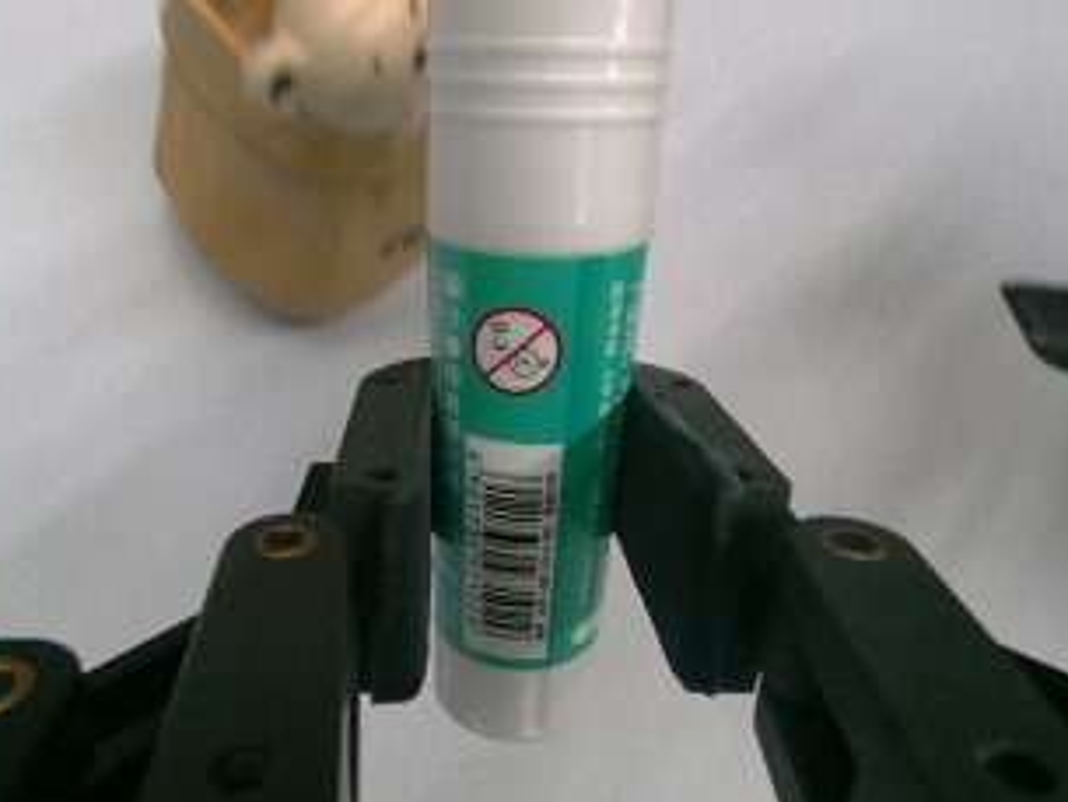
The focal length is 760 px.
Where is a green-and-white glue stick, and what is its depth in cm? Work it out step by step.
Location: (537, 401)
Opposite edges: (435, 369), (632, 369)
Size in the image = 632 - 435 = 197 px
Real size ≈ 2.4 cm
Depth = focal length × real size / size in the image = 760 × 2.4 / 197 = 9.3 cm
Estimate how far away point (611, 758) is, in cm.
18.8
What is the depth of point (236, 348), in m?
0.19
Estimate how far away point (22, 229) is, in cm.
19.0
